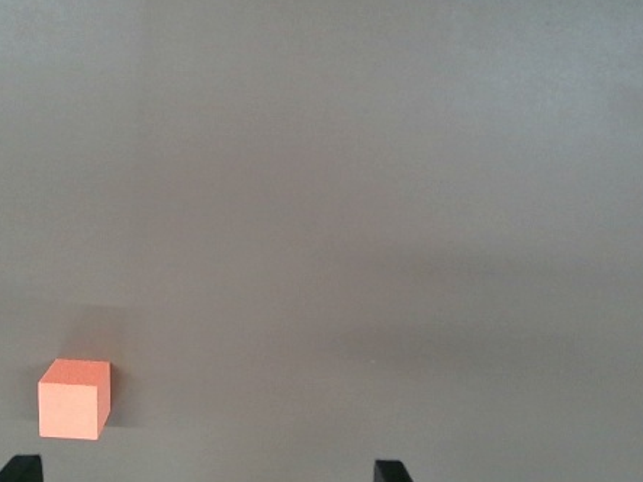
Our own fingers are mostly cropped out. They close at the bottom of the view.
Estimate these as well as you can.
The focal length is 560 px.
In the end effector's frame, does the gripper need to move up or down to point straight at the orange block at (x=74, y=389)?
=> To aim directly at the orange block at (x=74, y=389), the end effector must shift, in its own frame, down.
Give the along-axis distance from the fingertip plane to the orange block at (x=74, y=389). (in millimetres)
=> Around 398 mm to go.
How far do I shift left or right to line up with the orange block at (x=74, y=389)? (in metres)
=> Roughly 0.164 m left for the orange block at (x=74, y=389).
